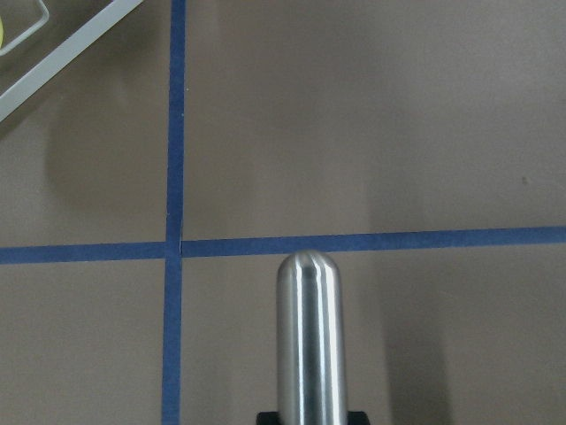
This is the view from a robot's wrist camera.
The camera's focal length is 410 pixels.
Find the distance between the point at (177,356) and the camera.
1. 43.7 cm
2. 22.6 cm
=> 2.
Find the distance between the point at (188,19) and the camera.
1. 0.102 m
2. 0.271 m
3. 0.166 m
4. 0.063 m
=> 2.
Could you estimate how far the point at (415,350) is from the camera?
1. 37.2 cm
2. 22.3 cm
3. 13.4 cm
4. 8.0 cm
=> 2.
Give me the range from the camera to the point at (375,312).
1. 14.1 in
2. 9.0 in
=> 2.
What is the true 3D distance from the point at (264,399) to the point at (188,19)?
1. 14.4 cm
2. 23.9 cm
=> 2.
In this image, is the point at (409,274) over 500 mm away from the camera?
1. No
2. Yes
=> 1.
